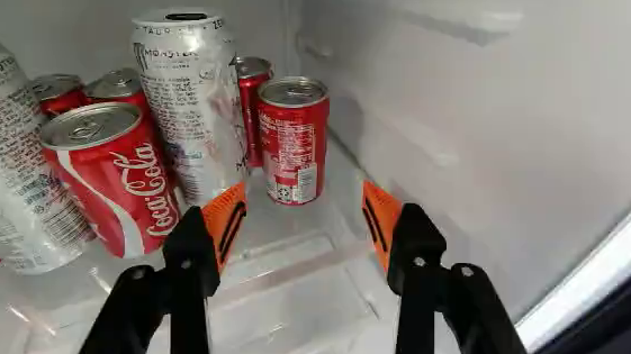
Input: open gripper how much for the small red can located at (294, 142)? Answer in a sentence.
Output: The breadth of the small red can located at (294, 142) is about 0.054 m.
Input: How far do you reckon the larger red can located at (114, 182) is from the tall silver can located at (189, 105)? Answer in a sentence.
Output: The distance of the larger red can located at (114, 182) from the tall silver can located at (189, 105) is about 0.065 m.
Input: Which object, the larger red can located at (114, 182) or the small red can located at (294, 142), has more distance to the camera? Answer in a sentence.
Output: Of the larger red can located at (114, 182) and the small red can located at (294, 142), the one with the larger depth is the small red can.
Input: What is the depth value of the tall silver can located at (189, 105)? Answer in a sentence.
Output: From where the picture was taken, the tall silver can located at (189, 105) is about 0.180 m away.
